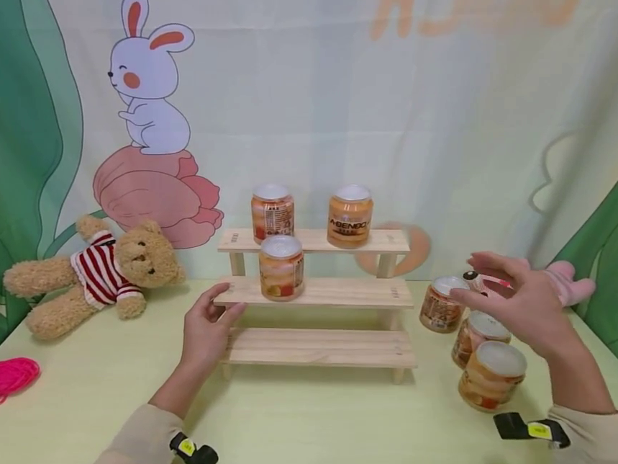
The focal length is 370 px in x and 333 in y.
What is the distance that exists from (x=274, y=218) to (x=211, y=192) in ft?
0.558

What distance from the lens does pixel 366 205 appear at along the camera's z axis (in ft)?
1.781

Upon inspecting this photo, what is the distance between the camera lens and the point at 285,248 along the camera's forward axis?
0.523 meters

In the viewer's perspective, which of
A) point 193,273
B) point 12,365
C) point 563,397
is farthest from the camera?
point 193,273

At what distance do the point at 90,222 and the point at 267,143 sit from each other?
0.373 meters

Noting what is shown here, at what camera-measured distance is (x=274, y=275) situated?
20.30 inches

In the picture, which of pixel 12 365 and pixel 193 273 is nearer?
pixel 12 365

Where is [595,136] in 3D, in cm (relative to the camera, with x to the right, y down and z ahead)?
(43.9, -16.1, 60.5)

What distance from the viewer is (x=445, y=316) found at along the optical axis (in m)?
0.626

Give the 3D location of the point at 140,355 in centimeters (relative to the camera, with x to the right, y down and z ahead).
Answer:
(-28.1, 22.9, 59.7)

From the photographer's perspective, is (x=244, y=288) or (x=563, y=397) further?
(x=244, y=288)

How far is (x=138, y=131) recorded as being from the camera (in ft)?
1.934

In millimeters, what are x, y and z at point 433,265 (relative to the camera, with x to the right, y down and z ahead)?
(246, 74, 752)

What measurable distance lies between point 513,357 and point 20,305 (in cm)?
81.1

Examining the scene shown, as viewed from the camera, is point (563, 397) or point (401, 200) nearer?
point (563, 397)

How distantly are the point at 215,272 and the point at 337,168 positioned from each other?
34.8 centimetres

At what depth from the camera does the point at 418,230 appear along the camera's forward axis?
27.88 inches

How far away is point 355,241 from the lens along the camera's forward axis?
22.38 inches

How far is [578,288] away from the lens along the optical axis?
68.3cm

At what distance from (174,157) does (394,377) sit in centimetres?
52.1

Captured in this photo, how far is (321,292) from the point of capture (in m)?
0.582

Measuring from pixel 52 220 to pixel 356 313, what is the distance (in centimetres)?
60.0

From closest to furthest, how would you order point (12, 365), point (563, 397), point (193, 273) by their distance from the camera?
point (563, 397)
point (12, 365)
point (193, 273)
